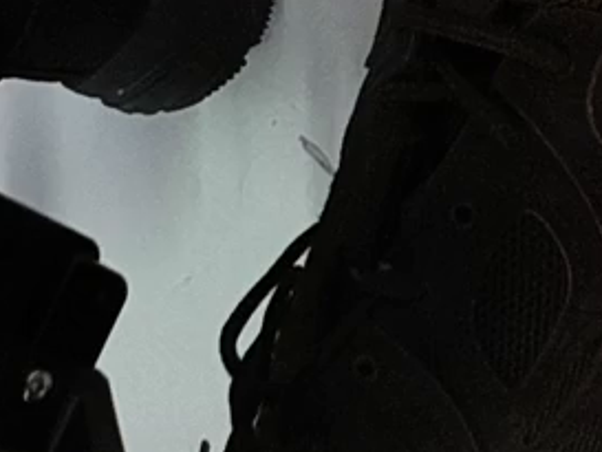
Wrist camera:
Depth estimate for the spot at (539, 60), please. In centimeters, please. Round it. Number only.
12

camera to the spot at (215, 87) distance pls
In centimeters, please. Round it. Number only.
28

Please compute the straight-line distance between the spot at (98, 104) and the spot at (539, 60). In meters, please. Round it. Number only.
0.33

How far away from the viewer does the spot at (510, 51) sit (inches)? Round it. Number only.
5

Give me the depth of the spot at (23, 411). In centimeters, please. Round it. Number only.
15

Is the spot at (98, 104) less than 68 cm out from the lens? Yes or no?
Yes

